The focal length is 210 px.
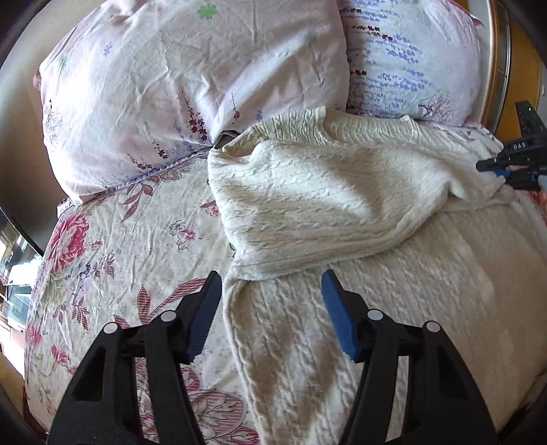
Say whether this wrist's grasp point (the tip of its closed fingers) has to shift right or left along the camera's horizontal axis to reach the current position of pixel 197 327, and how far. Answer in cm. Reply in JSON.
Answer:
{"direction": "left", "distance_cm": 3.0}

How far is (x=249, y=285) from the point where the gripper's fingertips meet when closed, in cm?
1.9

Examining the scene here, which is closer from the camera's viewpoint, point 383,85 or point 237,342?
point 237,342

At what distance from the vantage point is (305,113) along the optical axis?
0.240 metres

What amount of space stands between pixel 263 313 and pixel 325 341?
43mm

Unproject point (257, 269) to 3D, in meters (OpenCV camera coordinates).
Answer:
(-0.010, 0.031, 0.141)

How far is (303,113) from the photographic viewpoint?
0.240 meters

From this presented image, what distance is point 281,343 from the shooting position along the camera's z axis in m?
0.113

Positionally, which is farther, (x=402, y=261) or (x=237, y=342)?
(x=402, y=261)

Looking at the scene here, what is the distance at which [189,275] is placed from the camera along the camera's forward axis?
16.3 centimetres

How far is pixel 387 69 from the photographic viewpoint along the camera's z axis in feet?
0.770

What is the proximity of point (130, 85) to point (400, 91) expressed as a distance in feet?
1.317

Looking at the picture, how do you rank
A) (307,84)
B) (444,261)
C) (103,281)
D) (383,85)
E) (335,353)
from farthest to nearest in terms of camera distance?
(383,85)
(307,84)
(103,281)
(444,261)
(335,353)

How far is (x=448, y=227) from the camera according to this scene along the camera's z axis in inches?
6.09

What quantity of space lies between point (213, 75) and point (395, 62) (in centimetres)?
28.4

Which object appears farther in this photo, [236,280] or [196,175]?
[196,175]

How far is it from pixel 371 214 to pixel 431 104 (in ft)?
1.083

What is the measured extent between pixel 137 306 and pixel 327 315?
156 millimetres

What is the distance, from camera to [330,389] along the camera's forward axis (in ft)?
0.294

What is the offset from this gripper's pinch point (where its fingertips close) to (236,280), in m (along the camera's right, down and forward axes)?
(-0.025, 0.005, 0.011)

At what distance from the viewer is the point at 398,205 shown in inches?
6.69

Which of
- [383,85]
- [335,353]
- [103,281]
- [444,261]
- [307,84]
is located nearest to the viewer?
[335,353]

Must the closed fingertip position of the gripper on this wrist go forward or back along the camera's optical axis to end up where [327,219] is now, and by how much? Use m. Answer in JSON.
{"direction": "forward", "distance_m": 0.037}

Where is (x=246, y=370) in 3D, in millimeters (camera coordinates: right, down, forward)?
(-15, 87, 102)

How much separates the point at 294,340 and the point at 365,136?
0.293 metres

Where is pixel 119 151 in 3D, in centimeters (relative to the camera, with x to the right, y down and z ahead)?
(-20.0, -9.4, 20.9)

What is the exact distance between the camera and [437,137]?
26.7 cm
